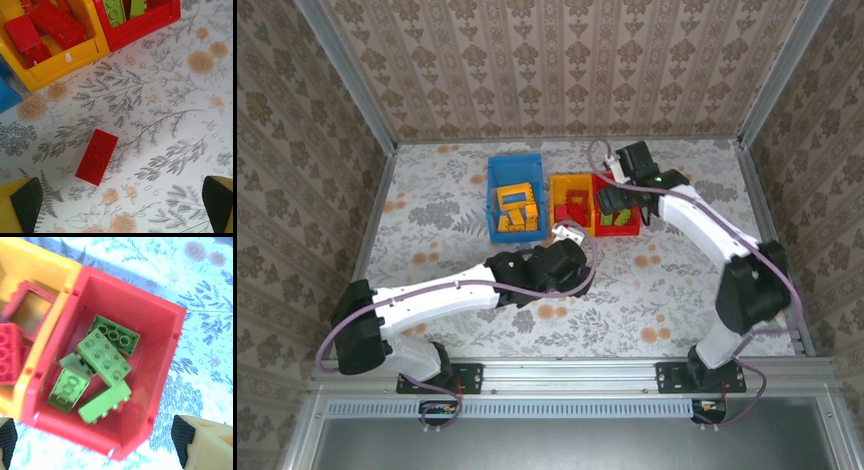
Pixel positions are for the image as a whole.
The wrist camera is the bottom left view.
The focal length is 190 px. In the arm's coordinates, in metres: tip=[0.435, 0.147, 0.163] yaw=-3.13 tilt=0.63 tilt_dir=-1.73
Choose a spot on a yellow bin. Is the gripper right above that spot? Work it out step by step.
Yellow bin: pixel (46, 261)
Where the gripper would land: (78, 404)
Offset right in the picture: about -0.036 m
Offset up in the picture: about 0.151 m
Picture right, in the arm's axes = (cos(yaw), sin(yaw)) = (cos(-3.13), sin(-3.13)) = (-1.000, -0.012)
Picture up, in the arm's axes = (-sin(yaw), cos(yaw)) = (0.012, -1.000)
Move = offset right * picture right + offset up * picture up = -0.036 * (-1.000, -0.012) + 0.151 * (0.012, -1.000) = (0.038, -0.151) m
Goal = tip + move = (0.435, 0.147) + (0.038, -0.151) = (0.473, -0.004) m
Distance to move = sqrt(0.038^2 + (-0.151)^2) = 0.156 m
Lined up (within 0.02 m)? 0.156 >= 0.02, so no
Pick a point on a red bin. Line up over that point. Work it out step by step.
Red bin: pixel (129, 300)
Where the gripper would land: (78, 404)
Offset right in the picture: about 0.054 m
Offset up in the picture: about 0.114 m
Picture right, in the arm's axes = (cos(yaw), sin(yaw)) = (cos(-3.13), sin(-3.13)) = (-1.000, -0.012)
Picture up, in the arm's axes = (-sin(yaw), cos(yaw)) = (0.012, -1.000)
Move = offset right * picture right + offset up * picture up = 0.054 * (-1.000, -0.012) + 0.114 * (0.012, -1.000) = (-0.053, -0.115) m
Goal = tip + move = (0.435, 0.147) + (-0.053, -0.115) = (0.382, 0.032) m
Distance to move = sqrt((-0.053)^2 + (-0.115)^2) = 0.127 m
Lined up before moving (within 0.02 m)? 0.127 >= 0.02, so no
